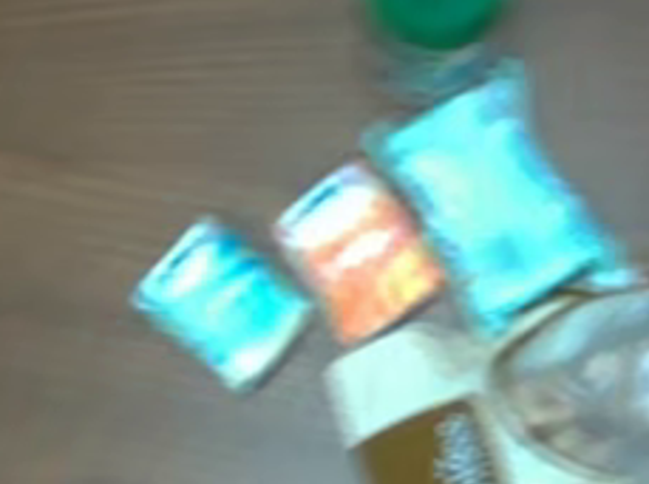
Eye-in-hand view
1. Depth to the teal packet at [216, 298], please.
44.5 centimeters
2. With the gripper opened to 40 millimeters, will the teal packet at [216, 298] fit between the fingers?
no
